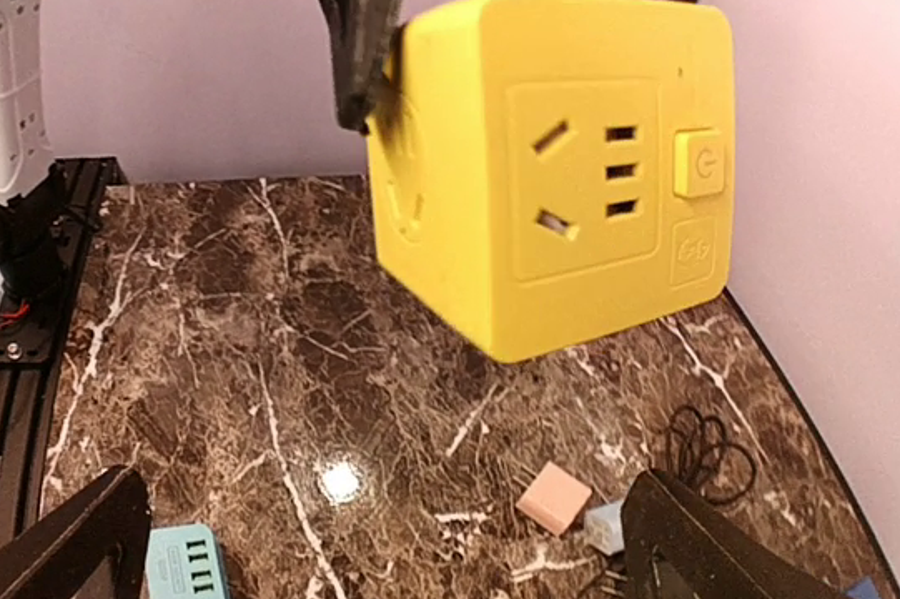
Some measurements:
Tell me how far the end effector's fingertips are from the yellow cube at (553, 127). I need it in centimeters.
7.1 cm
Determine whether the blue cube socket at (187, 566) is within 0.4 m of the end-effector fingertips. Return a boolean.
true
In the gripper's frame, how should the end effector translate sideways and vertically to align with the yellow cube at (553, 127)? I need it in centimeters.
2.5 cm right, then 6.3 cm up
